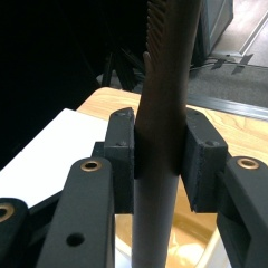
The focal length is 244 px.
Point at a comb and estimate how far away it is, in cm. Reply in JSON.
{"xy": [164, 71], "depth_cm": 8.3}
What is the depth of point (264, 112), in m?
1.234
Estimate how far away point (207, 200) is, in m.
0.083
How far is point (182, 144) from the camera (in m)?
0.094
